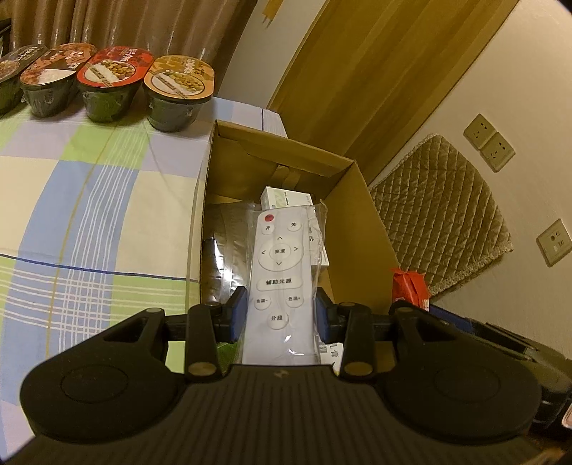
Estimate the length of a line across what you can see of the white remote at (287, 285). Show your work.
Real span ≈ 3.6 cm
Edge pixels: (250, 287), (311, 285)
Apparent span = √((311 − 250)² + (287 − 285)²) = 61 px
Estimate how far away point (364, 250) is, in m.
0.33
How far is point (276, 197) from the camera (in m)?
0.36
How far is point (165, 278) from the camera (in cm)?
29.3
